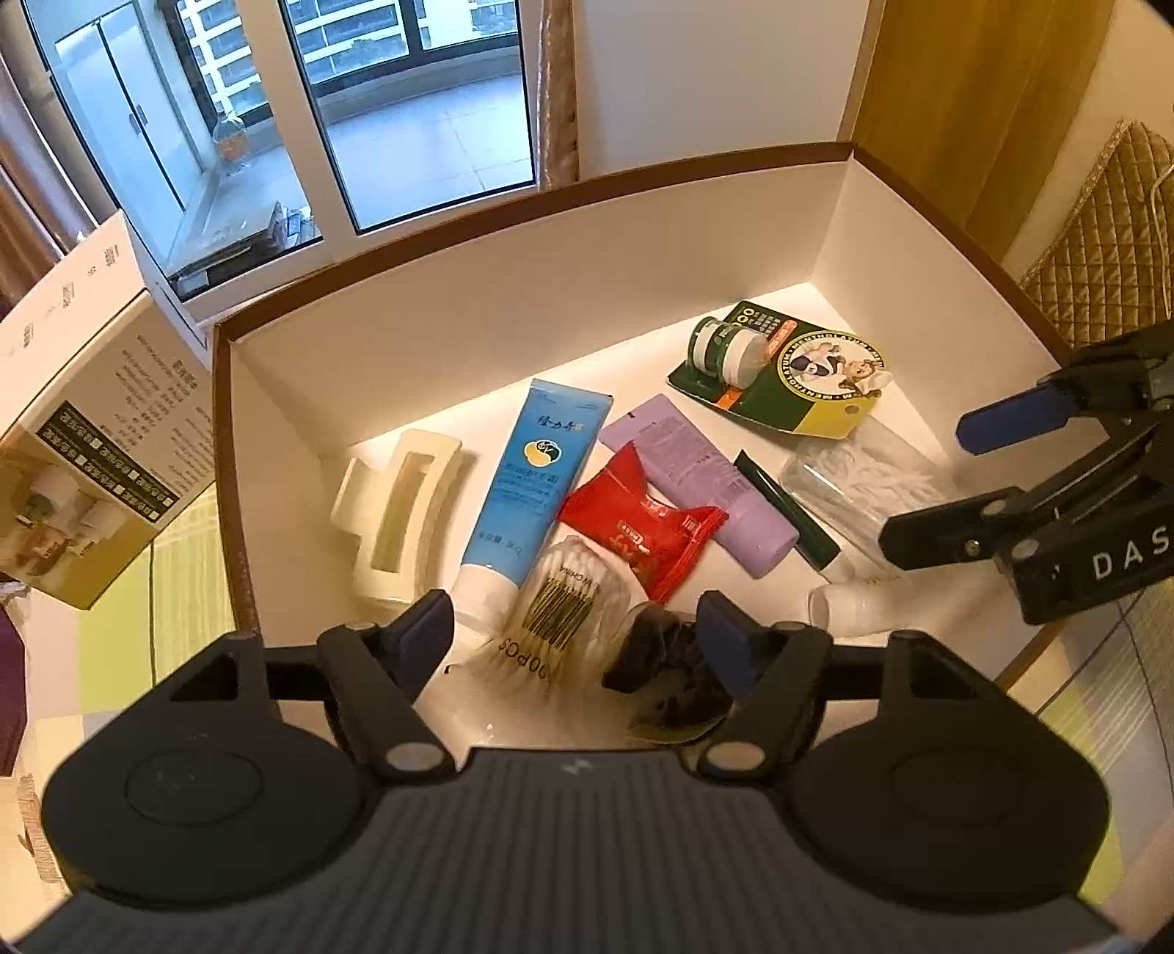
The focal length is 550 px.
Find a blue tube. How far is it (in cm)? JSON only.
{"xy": [560, 419], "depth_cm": 28.4}
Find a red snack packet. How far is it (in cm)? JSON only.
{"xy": [658, 538], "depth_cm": 23.3}
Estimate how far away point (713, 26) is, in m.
0.502
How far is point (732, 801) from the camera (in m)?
0.052
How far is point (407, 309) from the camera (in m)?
0.227
